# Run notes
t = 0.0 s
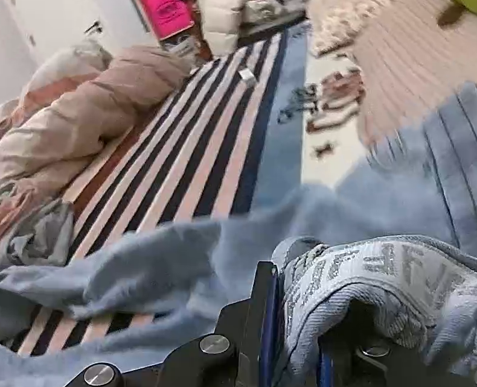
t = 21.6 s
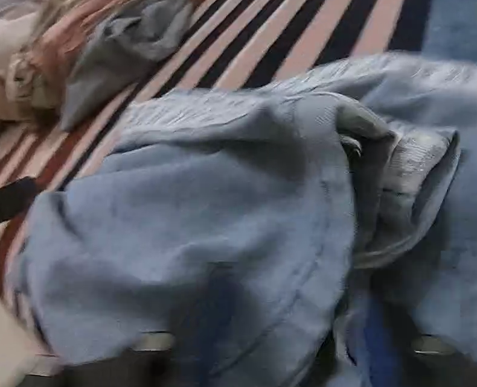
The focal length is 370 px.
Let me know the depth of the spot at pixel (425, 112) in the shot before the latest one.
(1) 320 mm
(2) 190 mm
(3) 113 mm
(1) 320 mm
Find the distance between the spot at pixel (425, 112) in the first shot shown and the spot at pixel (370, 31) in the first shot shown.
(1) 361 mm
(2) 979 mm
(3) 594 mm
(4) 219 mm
(1) 361 mm
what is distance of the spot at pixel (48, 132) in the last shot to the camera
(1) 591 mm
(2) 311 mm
(1) 591 mm
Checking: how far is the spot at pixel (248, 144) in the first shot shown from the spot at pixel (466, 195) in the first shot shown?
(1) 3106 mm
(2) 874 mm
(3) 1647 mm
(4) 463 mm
(4) 463 mm
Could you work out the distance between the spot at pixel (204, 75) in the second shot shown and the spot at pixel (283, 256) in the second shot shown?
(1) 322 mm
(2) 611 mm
(1) 322 mm
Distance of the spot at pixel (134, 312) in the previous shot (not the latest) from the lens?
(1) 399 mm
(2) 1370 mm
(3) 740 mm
(1) 399 mm
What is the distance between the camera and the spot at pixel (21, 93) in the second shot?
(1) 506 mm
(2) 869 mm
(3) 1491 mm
(1) 506 mm
